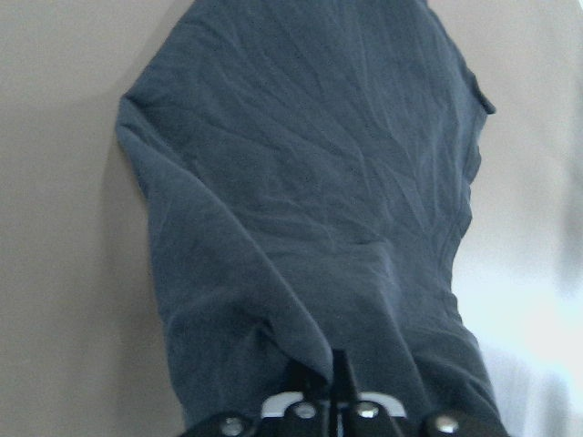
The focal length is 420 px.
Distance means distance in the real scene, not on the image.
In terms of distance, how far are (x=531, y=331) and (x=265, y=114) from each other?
403mm

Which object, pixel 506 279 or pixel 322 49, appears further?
pixel 506 279

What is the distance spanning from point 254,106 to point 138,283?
125mm

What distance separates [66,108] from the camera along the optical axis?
175mm

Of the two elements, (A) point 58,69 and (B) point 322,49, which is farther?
(B) point 322,49

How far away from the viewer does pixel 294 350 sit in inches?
5.51

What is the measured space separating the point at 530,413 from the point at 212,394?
435 millimetres

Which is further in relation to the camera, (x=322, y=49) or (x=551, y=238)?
(x=551, y=238)

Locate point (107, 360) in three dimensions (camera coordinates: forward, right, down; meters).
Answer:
(0.171, -0.075, 0.056)

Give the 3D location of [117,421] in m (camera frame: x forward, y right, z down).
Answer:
(0.170, -0.070, 0.081)

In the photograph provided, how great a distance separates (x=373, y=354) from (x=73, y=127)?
0.508 ft

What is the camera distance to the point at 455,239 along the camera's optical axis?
1.280 ft

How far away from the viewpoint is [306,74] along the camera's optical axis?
28.5cm

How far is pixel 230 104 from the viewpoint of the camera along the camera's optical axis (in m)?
0.24

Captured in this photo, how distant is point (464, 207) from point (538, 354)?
0.21 meters

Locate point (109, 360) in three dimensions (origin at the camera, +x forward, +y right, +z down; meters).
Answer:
(0.172, -0.074, 0.057)

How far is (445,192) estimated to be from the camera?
1.261 feet

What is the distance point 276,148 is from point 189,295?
11.7cm

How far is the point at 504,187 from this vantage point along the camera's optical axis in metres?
0.47

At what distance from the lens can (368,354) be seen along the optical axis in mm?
172

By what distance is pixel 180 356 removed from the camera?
0.16 metres

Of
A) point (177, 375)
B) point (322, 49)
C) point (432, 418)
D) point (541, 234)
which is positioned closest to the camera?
point (432, 418)

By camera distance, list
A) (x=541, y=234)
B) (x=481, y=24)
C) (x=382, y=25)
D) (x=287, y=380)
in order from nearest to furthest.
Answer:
(x=287, y=380) → (x=382, y=25) → (x=481, y=24) → (x=541, y=234)
